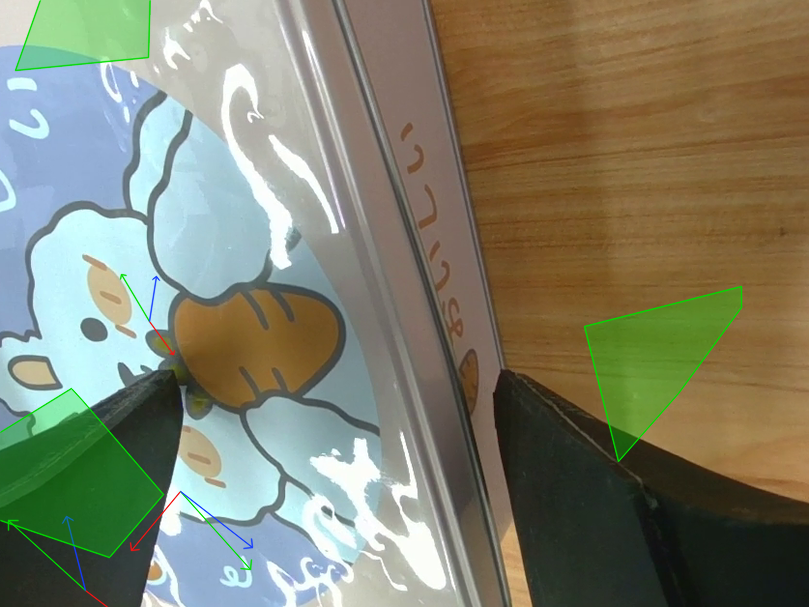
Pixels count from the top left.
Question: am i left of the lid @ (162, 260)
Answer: nope

